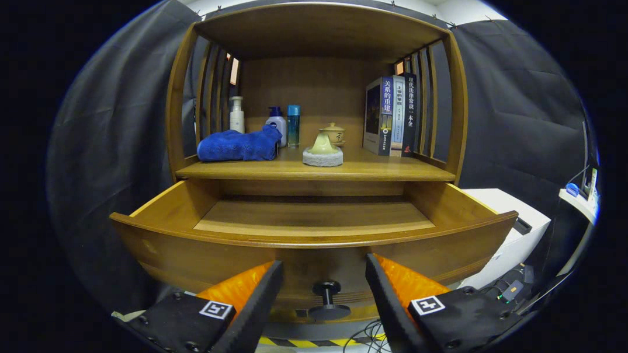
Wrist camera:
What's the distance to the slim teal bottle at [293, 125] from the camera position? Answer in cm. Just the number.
55.7
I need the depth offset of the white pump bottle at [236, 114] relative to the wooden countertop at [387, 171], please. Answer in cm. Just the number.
20.3
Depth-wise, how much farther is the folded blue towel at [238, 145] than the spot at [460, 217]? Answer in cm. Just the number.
9.9
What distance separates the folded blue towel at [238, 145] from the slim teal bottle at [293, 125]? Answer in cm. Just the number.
24.1
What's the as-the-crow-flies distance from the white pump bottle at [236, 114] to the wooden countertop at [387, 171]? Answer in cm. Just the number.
46.8
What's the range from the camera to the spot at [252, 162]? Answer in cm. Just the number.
37.4
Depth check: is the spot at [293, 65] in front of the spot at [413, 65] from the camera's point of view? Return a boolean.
False
